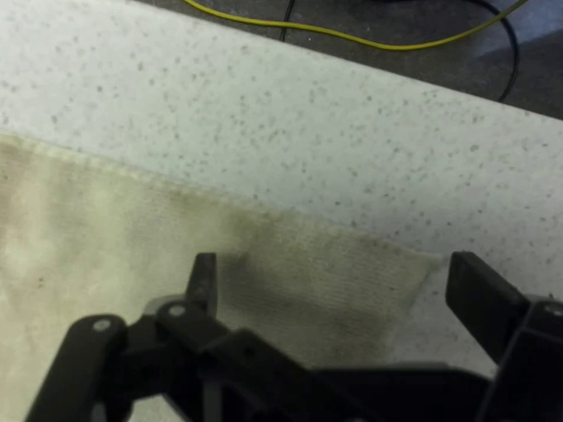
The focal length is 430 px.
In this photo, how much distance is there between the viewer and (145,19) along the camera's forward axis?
14.4 centimetres

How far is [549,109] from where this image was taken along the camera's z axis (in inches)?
43.16

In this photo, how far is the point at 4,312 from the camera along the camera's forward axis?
16.2cm

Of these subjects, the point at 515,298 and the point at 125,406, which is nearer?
the point at 125,406

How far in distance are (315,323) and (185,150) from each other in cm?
9.0

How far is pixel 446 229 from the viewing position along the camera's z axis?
0.179m

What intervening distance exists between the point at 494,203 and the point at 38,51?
179 mm

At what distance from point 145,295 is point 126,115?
7.0 centimetres

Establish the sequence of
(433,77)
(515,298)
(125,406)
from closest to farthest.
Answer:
(125,406)
(515,298)
(433,77)

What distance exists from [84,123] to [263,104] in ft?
0.214

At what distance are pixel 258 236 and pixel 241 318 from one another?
0.036 meters

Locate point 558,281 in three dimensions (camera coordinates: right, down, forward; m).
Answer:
(0.116, 0.030, 0.191)

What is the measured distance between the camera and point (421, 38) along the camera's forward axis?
102.0cm

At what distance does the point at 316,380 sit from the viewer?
0.271 ft

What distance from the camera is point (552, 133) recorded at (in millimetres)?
172

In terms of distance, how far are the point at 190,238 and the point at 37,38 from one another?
0.290 feet

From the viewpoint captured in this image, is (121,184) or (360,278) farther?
(360,278)

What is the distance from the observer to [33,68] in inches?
5.66

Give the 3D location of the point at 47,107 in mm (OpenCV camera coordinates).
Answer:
(-84, -37, 148)

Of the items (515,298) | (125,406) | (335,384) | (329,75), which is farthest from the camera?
(329,75)

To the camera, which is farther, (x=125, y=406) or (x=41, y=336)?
(x=41, y=336)

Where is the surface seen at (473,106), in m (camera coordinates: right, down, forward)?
(0.071, -0.039, 0.166)

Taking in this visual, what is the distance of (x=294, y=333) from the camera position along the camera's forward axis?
0.605 ft
